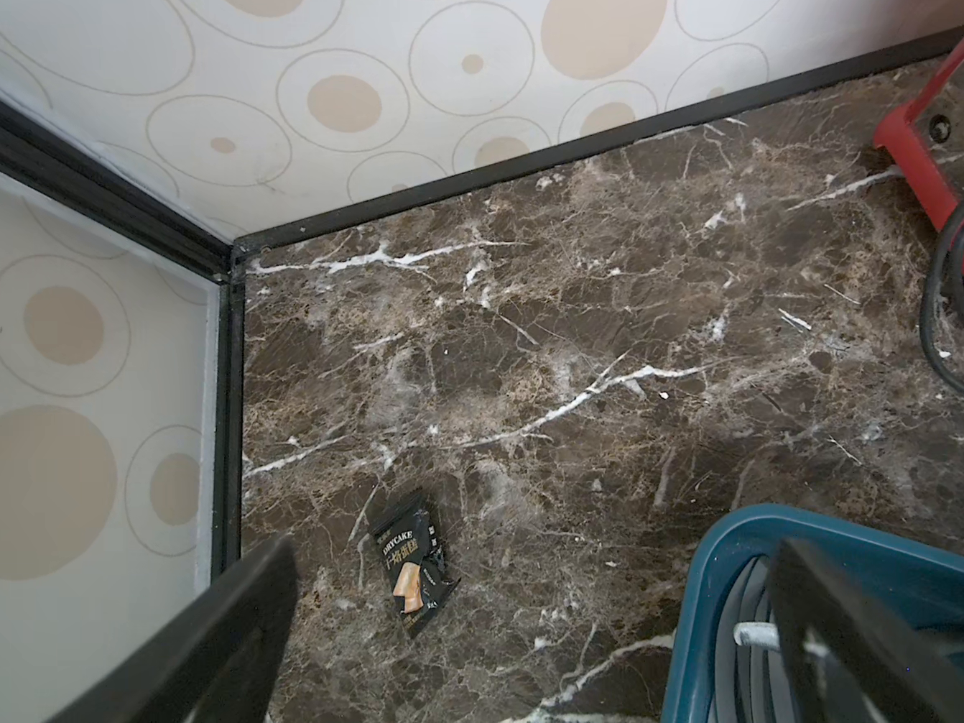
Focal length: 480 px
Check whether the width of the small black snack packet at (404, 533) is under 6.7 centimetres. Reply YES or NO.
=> YES.
